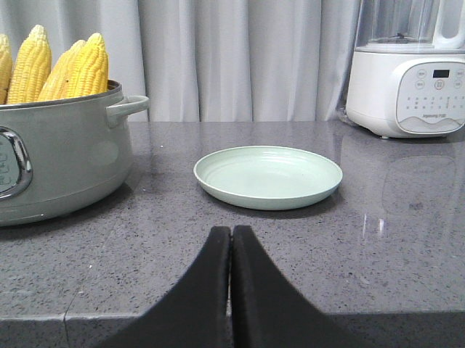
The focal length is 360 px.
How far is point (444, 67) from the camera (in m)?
0.648
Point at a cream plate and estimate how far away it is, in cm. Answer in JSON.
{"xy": [264, 177], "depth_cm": 51.5}
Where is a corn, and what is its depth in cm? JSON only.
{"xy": [33, 65], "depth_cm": 49.8}
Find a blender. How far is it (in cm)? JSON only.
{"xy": [405, 92], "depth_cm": 65.8}
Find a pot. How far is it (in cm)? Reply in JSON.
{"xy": [67, 152], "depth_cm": 37.6}
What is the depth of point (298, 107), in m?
0.880
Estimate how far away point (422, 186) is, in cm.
50.6
